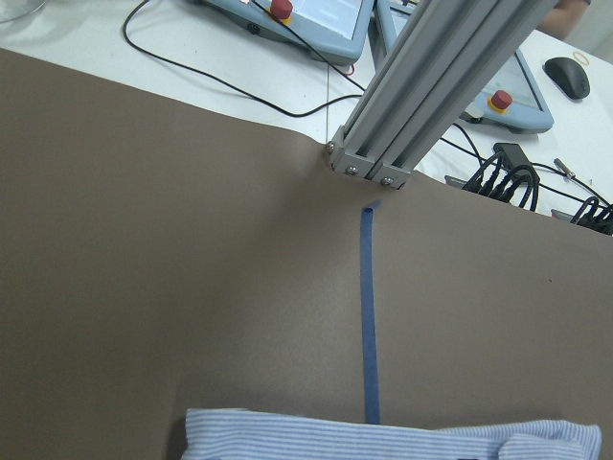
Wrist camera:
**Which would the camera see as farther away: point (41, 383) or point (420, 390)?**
point (420, 390)

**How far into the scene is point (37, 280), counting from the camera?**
23.4 centimetres

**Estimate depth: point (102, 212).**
26.7 centimetres

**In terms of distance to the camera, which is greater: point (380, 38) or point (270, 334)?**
point (380, 38)

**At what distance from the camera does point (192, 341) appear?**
24.6 centimetres

